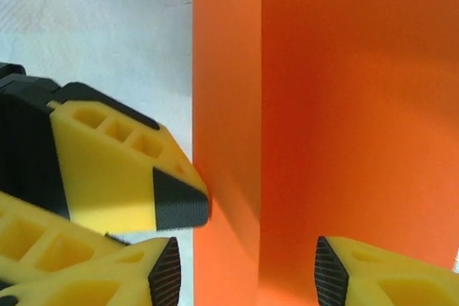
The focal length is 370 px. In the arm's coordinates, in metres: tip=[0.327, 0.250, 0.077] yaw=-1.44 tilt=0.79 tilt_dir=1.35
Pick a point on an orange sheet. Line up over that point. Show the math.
Orange sheet: pixel (356, 71)
Spot straight below the gripper: (369, 178)
Gap right in the image ≈ -0.007 m
Gap up in the image ≈ 0.040 m
Image right, in the arm's axes = (cos(yaw), sin(yaw)) = (cos(-1.44), sin(-1.44)) = (0.130, -0.991)
Image up, in the arm's axes = (-sin(yaw), cos(yaw)) = (0.991, 0.130)
Move = gap right × image right + gap up × image up = -0.007 × (0.130, -0.991) + 0.040 × (0.991, 0.130) = (0.039, 0.012) m
New position = tip + move = (0.327, 0.250) + (0.039, 0.012) = (0.366, 0.262) m
Distance to move = √(0.039² + 0.012²) = 0.041 m
Already lined up (within 0.02 m)? 0.041 ≥ 0.02, so no
